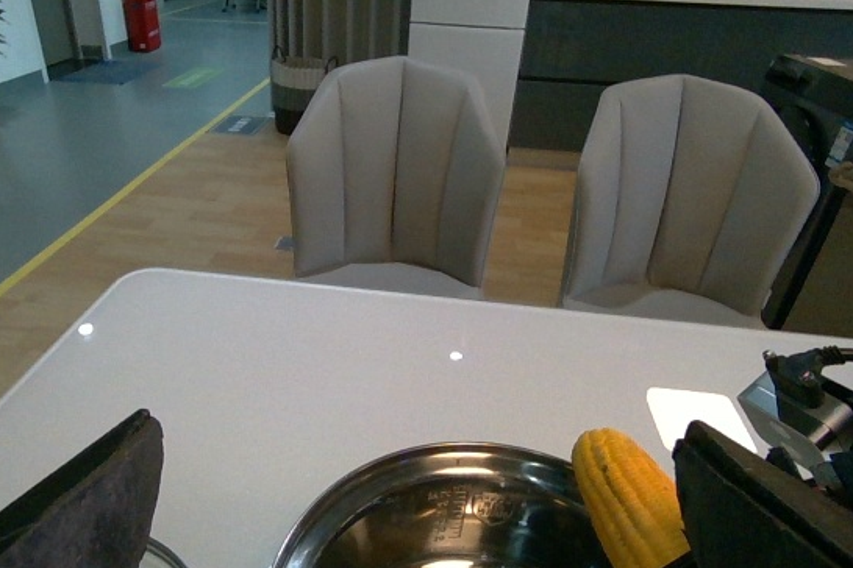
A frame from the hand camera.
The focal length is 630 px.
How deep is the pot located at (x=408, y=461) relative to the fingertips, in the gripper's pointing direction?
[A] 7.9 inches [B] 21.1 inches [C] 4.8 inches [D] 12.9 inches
A
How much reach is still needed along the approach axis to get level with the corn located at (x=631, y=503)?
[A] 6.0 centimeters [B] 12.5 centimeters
B
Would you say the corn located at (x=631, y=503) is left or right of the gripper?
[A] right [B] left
A
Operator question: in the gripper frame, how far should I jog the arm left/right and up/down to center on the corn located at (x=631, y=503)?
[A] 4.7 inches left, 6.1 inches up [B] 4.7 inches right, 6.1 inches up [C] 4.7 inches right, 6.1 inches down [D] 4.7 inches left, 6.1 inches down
C
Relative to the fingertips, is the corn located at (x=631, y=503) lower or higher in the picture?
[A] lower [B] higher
A
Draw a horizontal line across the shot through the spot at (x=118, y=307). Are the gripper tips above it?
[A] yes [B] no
B
